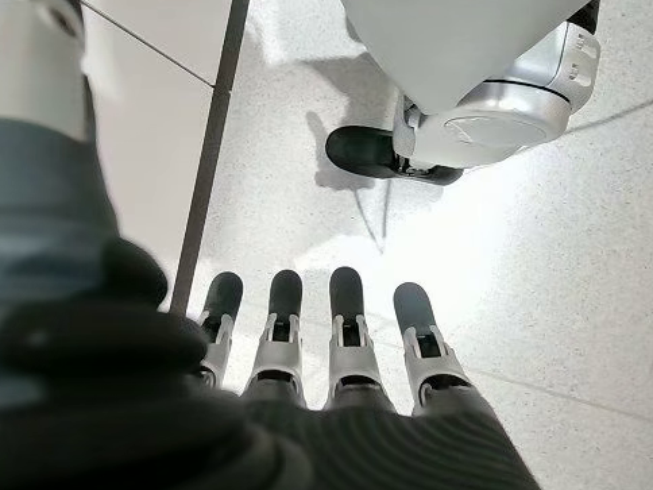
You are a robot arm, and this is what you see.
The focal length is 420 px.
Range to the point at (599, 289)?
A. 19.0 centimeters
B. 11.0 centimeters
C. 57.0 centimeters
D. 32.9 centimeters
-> C
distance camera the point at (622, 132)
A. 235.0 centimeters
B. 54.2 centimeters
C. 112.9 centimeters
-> B
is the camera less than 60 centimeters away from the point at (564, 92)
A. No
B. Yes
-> B
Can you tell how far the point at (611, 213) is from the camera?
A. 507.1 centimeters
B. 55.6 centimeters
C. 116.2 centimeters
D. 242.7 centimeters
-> B
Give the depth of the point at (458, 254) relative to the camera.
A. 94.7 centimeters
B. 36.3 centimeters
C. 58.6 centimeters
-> C
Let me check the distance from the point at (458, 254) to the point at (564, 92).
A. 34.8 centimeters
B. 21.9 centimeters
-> A
